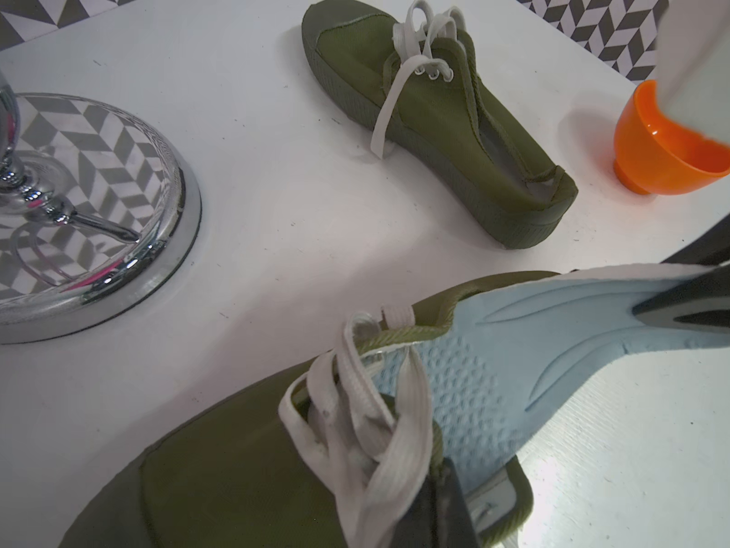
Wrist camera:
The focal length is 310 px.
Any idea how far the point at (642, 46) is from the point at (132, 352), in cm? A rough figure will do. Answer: 61
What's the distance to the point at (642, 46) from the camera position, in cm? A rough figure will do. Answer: 36
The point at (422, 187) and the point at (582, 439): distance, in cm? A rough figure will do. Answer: 21
